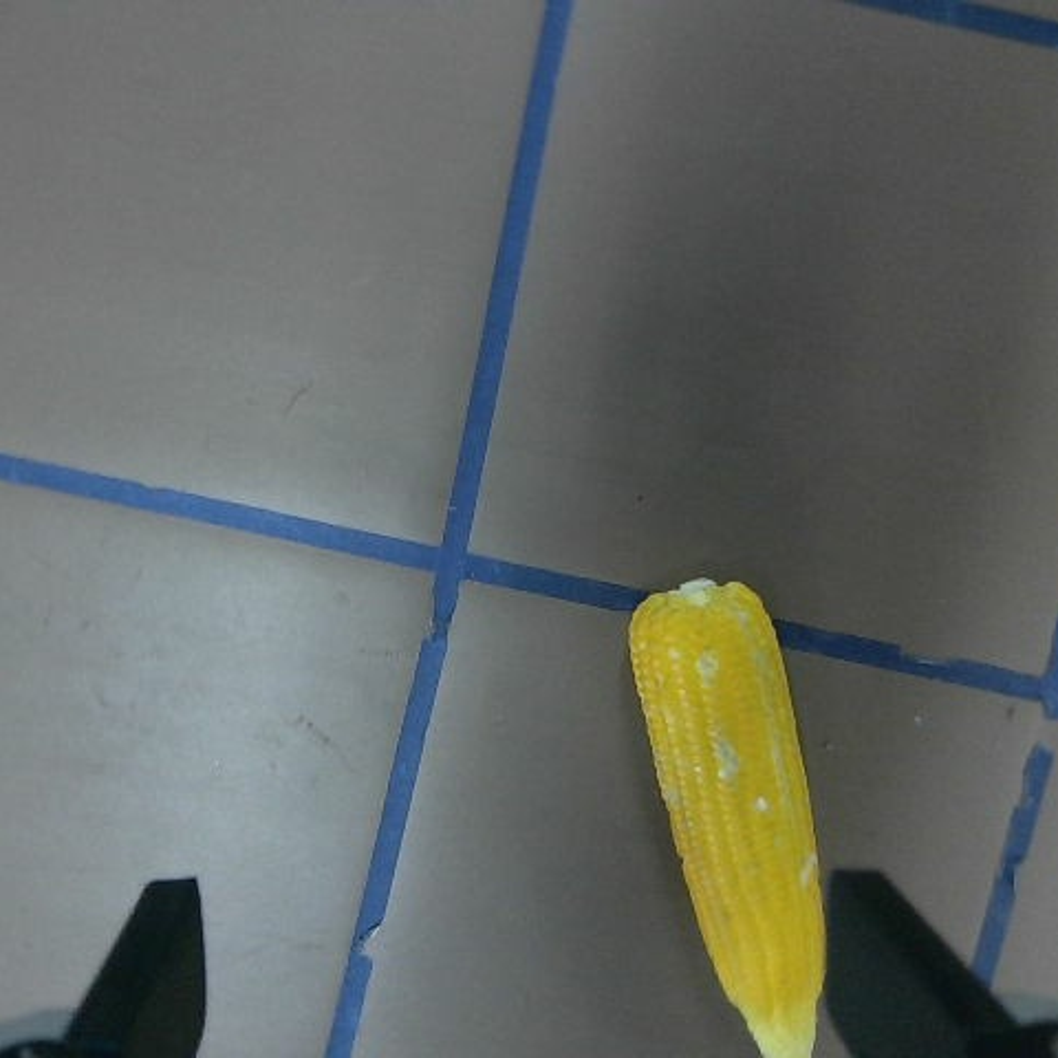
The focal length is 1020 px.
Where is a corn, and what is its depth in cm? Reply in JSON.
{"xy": [708, 662], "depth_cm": 34.6}
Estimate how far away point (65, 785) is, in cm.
39.4
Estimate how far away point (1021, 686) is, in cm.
39.3
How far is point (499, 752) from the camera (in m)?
0.395
